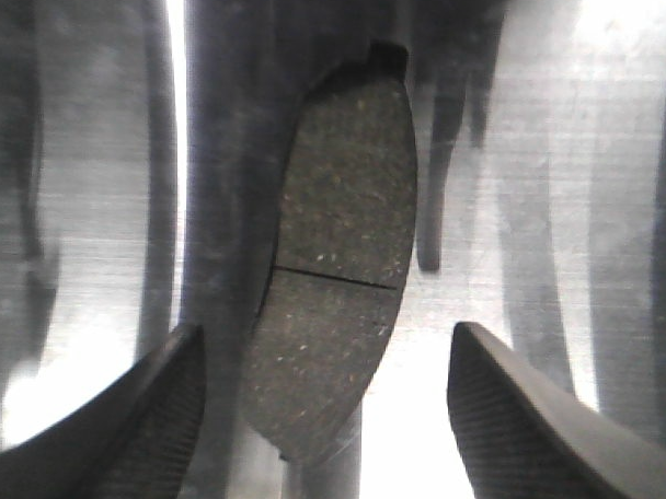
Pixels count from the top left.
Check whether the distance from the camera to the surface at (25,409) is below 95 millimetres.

No

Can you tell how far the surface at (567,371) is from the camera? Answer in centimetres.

Depth: 15.9 centimetres.

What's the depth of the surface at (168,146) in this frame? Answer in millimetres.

The depth is 137 millimetres.

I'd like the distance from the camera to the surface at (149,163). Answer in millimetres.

Around 138 millimetres.

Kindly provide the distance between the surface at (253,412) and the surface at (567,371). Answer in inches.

roughly 3.7 inches

